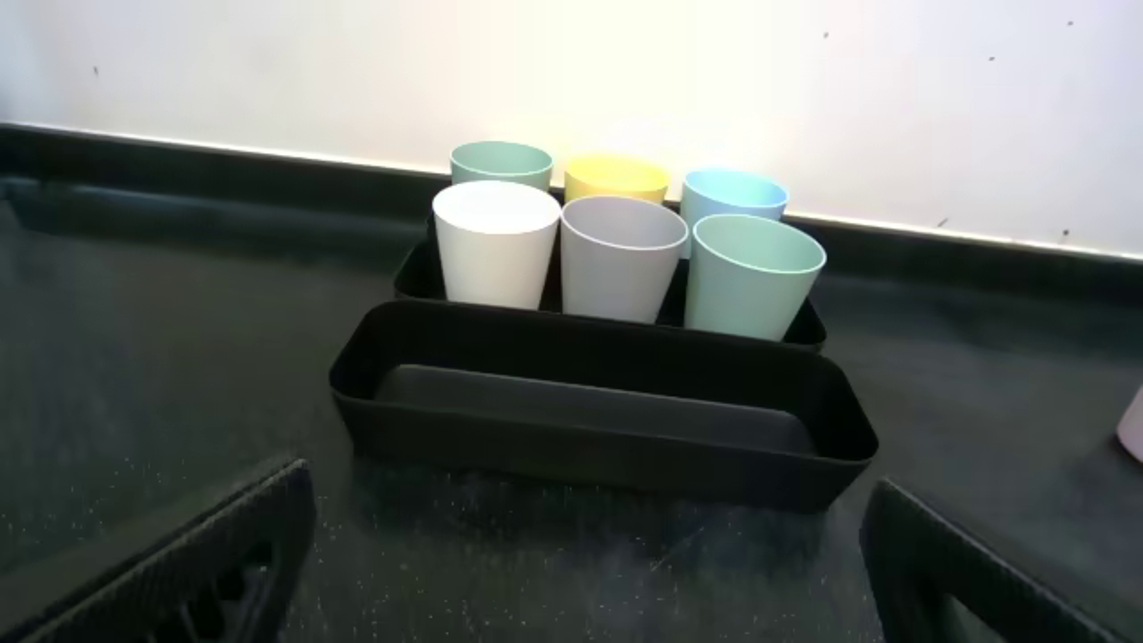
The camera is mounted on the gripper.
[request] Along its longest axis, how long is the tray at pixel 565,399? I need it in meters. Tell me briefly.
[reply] About 0.266m.
